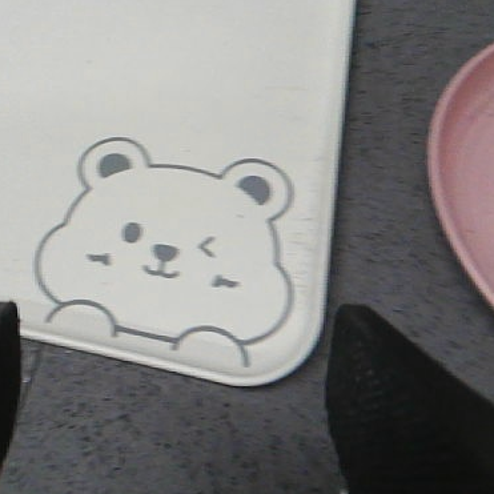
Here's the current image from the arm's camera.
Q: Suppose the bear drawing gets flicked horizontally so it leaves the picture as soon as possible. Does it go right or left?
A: left
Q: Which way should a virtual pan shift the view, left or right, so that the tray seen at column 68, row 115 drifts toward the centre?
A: left
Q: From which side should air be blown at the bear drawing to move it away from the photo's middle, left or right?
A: right
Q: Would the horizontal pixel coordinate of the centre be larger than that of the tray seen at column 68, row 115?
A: yes
